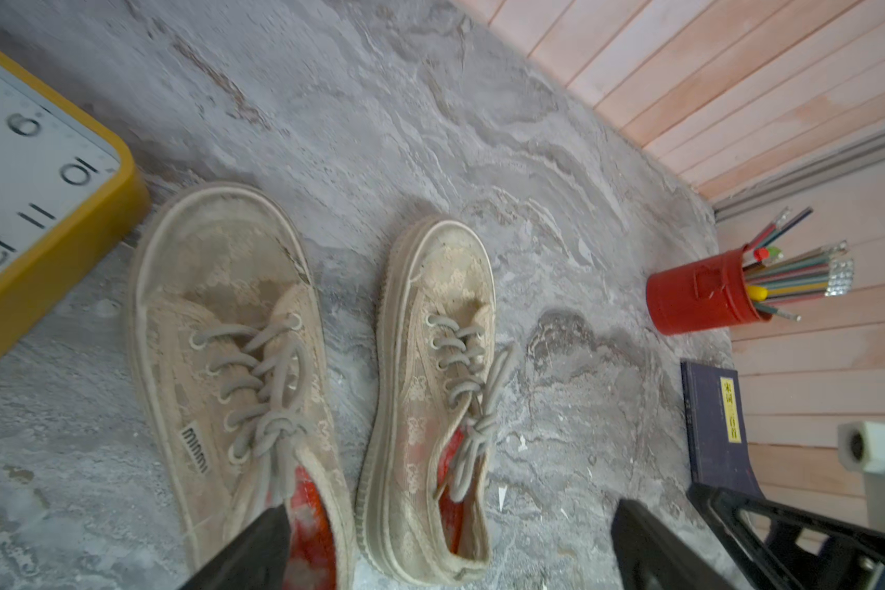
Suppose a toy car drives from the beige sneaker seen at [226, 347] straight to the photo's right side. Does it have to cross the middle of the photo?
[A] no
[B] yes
B

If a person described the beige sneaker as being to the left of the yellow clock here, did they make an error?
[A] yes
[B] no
A

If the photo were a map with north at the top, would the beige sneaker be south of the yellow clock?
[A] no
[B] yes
B

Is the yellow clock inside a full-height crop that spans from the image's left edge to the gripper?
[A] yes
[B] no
A

